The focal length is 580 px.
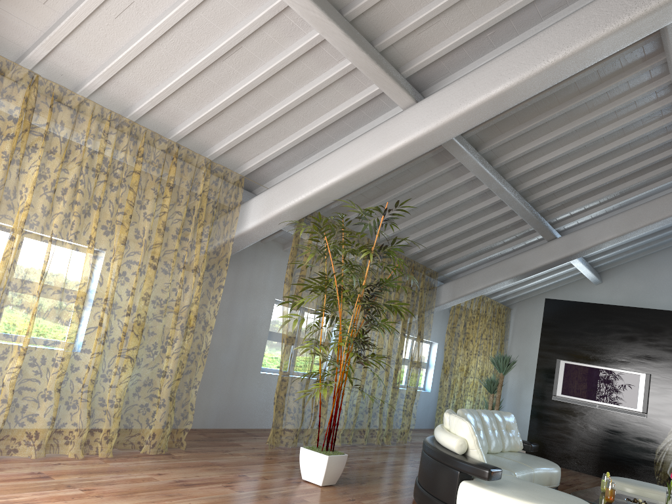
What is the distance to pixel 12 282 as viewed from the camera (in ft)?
31.9

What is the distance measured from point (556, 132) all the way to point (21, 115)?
49.2 ft

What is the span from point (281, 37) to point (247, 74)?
44cm

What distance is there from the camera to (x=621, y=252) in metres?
10.3

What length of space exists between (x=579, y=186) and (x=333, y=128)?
3.85 m

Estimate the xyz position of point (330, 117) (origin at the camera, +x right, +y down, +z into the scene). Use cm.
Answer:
(-5, -118, 514)

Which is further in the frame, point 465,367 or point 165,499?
point 465,367

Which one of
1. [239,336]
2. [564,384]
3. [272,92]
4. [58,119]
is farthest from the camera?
[58,119]

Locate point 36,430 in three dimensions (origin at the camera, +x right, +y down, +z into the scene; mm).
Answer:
(-4599, 2735, 8934)

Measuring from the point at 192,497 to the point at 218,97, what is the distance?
3004 millimetres

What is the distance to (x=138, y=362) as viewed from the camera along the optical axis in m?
8.98

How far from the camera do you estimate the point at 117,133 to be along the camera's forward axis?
9.71 m

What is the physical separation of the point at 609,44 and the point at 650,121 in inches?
106

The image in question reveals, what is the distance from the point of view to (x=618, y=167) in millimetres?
7240

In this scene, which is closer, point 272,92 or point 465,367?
point 272,92

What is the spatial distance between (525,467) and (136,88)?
15.7 feet

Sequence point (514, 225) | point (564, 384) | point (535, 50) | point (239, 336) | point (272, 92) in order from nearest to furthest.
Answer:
1. point (535, 50)
2. point (272, 92)
3. point (239, 336)
4. point (514, 225)
5. point (564, 384)

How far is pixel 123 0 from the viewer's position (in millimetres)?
3733

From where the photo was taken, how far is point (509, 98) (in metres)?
4.51

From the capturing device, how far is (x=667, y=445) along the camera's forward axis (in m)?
8.27

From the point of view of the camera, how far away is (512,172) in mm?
6795

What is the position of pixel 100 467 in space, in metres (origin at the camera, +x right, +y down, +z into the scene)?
(-1.68, 1.54, 4.15)
